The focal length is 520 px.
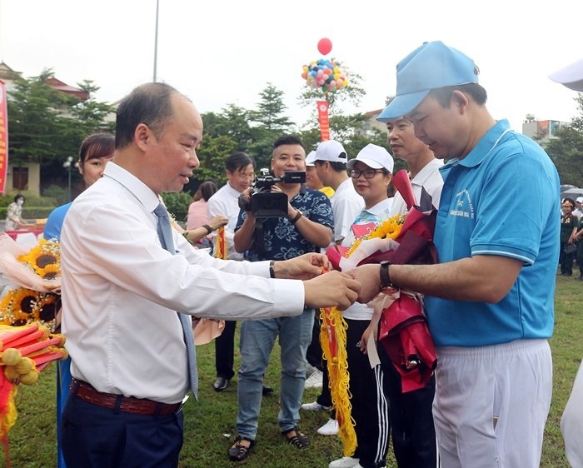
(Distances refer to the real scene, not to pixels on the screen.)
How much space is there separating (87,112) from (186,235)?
3644cm

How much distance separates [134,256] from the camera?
187cm

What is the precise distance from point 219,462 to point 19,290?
2.06 meters

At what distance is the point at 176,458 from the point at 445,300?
1.31m

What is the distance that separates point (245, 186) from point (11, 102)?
1415 inches

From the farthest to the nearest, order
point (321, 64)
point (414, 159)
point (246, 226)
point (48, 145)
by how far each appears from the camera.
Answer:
point (48, 145)
point (321, 64)
point (246, 226)
point (414, 159)

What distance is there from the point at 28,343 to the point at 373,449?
2.36 metres

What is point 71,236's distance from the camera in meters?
2.01

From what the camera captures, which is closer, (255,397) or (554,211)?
(554,211)

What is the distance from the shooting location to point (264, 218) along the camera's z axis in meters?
3.82

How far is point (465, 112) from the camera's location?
6.75 feet

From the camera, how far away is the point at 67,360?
3061mm

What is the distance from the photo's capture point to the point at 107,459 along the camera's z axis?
202 centimetres

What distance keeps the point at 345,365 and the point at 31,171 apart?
39090 mm

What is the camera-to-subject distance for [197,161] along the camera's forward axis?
2.23 metres

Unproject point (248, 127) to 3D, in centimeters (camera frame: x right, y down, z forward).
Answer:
(-328, -813, 3969)

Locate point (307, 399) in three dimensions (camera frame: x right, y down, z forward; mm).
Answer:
(164, 1669, 5234)

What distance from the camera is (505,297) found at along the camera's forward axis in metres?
1.95

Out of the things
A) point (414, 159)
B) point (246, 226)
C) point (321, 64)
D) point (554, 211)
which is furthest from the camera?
point (321, 64)

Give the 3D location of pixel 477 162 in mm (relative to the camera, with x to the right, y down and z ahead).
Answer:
(724, -277, 2016)

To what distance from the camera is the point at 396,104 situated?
6.97ft

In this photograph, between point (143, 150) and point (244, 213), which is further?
point (244, 213)

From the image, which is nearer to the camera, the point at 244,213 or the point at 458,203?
the point at 458,203
